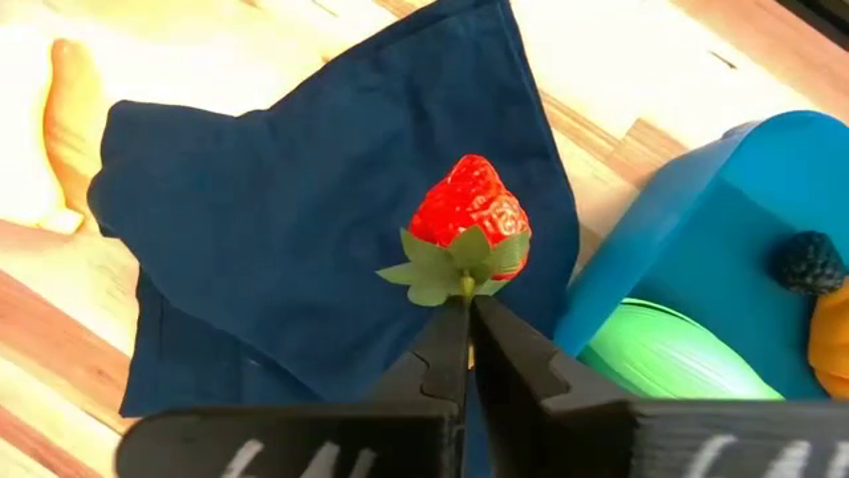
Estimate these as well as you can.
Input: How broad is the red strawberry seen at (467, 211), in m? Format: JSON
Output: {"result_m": 0.039}
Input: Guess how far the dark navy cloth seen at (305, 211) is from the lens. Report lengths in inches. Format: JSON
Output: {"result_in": 7.2}
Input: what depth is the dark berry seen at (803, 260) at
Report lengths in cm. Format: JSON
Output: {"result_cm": 18.1}
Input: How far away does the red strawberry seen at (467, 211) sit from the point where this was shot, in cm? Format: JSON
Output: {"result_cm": 10.7}
